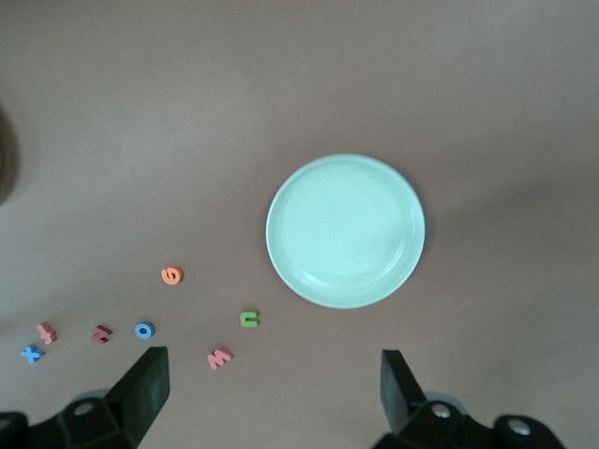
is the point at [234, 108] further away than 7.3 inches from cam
Yes

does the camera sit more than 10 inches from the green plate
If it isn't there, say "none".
Yes

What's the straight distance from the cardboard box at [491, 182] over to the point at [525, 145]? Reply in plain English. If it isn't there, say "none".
none

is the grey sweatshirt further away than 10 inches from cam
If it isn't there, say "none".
none

